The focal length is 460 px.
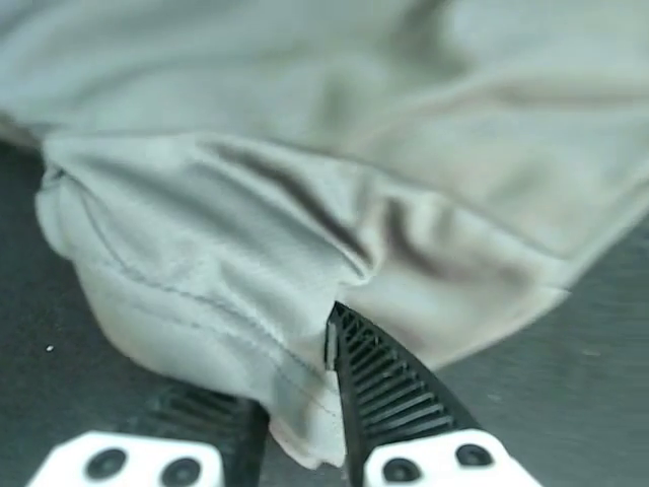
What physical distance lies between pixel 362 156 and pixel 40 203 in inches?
3.73

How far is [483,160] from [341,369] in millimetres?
79

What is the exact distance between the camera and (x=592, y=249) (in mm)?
152

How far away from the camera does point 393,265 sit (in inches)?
5.88

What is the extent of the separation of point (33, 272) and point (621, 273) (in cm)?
18.1

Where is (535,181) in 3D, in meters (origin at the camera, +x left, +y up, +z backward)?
(-0.064, 0.020, -0.147)

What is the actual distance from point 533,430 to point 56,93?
190 mm

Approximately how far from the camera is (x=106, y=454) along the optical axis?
83 mm

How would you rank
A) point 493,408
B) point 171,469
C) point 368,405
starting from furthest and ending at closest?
point 493,408 > point 368,405 > point 171,469

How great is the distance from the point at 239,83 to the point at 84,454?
0.100 meters

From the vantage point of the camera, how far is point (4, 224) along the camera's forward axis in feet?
0.428

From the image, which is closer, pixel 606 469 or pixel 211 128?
pixel 211 128

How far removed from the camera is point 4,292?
0.138 m

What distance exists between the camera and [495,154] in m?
0.144

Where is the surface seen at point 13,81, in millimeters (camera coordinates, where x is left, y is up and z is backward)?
(89, 45, -126)

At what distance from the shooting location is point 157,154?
12.9cm

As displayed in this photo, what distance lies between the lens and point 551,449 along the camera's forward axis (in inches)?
6.75

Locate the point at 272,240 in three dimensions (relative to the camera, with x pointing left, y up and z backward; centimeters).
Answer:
(1.9, 0.1, -13.5)

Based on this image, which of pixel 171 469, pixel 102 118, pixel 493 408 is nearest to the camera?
pixel 171 469

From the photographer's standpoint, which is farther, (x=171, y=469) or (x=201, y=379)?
(x=201, y=379)

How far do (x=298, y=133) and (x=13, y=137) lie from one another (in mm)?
81

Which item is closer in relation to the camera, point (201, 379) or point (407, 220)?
point (201, 379)

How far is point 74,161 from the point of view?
0.127 m
